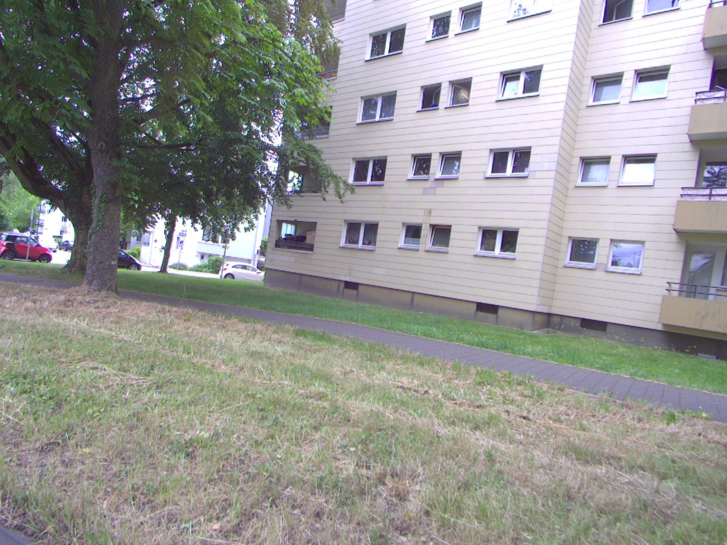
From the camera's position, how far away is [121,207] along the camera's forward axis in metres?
9.38

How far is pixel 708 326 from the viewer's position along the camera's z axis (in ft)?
45.0

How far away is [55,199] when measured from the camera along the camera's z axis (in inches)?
628

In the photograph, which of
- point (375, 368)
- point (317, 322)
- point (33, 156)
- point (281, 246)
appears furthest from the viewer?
point (281, 246)

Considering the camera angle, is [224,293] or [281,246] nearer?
[224,293]

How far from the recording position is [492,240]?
17.6 meters

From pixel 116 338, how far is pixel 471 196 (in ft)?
46.0

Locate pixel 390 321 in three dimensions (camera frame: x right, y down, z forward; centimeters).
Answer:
(74, 132, 1335)

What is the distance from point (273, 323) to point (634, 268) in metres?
12.1

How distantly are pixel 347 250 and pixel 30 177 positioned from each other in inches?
477

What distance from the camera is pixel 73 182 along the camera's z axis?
18.3 m

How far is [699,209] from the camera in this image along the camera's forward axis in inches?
554

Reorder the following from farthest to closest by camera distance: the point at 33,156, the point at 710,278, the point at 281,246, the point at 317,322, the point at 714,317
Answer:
the point at 281,246
the point at 33,156
the point at 710,278
the point at 714,317
the point at 317,322

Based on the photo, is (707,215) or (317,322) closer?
(317,322)

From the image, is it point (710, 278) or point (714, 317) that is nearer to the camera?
point (714, 317)

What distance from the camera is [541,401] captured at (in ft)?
19.4

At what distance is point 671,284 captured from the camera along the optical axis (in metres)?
14.7

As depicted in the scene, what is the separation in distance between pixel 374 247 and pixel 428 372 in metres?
13.5

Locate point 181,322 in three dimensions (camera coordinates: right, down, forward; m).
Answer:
(-2.96, 0.78, 7.57)

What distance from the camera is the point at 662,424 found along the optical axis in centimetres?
559

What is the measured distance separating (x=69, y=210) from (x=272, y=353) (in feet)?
46.2

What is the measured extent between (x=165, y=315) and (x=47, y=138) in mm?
11684

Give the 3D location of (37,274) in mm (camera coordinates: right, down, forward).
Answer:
(-11104, 58, 15510)
